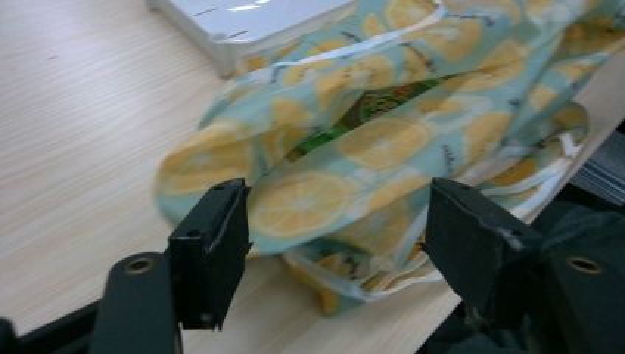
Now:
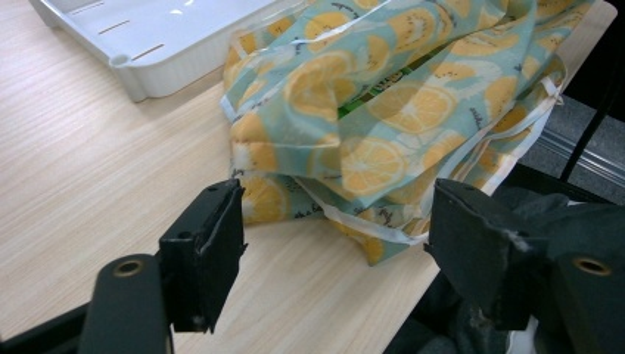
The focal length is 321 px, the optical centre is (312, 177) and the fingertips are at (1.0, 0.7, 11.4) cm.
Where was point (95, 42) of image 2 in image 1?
[194, 21]
